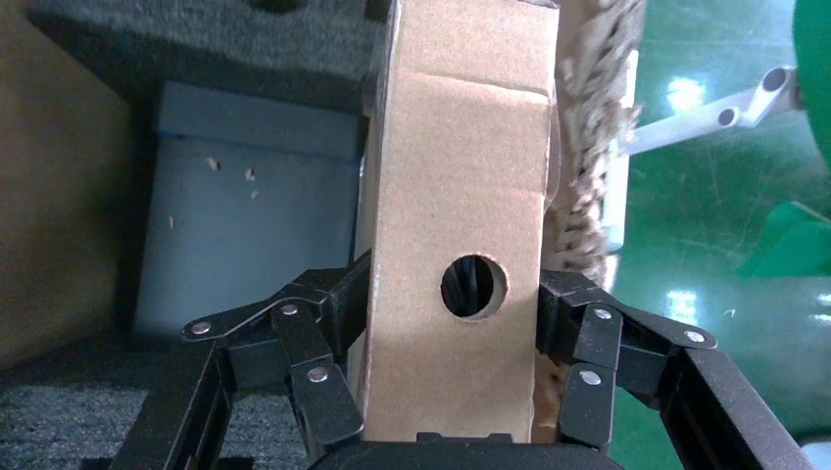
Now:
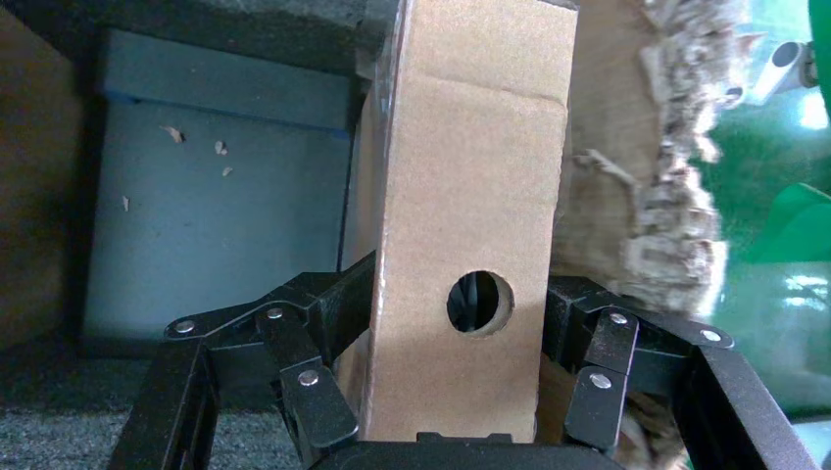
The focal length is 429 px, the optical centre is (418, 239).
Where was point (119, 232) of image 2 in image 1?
[164, 246]
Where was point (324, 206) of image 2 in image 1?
[337, 224]
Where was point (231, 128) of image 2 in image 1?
[259, 158]
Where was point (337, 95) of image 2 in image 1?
[348, 129]
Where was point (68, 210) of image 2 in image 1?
[124, 227]
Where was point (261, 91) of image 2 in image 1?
[284, 127]
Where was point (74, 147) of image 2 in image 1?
[131, 175]
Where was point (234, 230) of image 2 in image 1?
[260, 244]
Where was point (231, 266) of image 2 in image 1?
[257, 275]
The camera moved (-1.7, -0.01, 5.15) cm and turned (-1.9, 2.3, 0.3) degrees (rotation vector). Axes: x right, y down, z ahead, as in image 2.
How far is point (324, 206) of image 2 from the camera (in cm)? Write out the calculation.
Same point in image 1: (337, 224)
Lens distortion: small
Without the rotation = (337, 224) rotated by (1.9, -2.3, -0.3) degrees = (319, 210)
Shift in x = 319 - 324 = -5 px, too small to triangulate
Depth by eye ~ 35.8 cm
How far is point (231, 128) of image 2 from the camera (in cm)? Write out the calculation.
Same point in image 1: (259, 158)
Lens distortion: small
Without the rotation = (259, 158) rotated by (1.9, -2.3, -0.3) degrees = (237, 143)
Shift in y = 143 - 128 = 15 px
Pixels from centre = 143 - 239 = -96 px
Depth = (focal length * move down - pixels from centre * move ahead) / shift = (429 * (-0.01) - (-96) * 5.15) / 15 = (-4.29 - (-494.4)) / 15 = 490.11 / 15 = 32.7 cm
